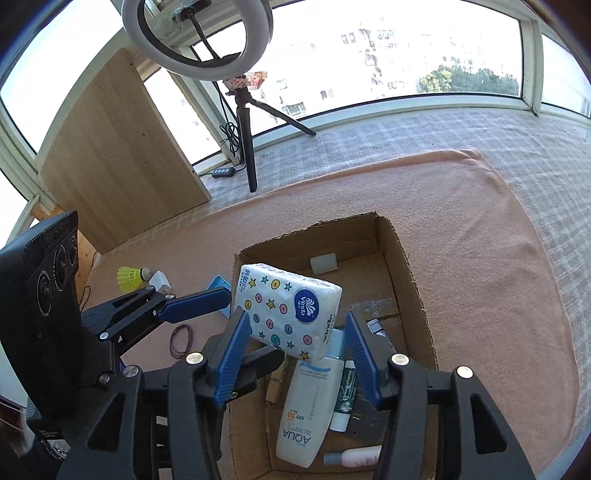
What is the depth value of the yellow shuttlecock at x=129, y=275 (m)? around 0.377 m
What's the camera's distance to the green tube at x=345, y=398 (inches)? around 6.8 in
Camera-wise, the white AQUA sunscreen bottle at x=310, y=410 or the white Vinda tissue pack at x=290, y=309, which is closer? the white Vinda tissue pack
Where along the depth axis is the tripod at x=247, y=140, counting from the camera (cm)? around 36.6 cm
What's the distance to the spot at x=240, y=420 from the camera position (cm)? around 16.4 cm
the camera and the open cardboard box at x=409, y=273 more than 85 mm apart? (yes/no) yes
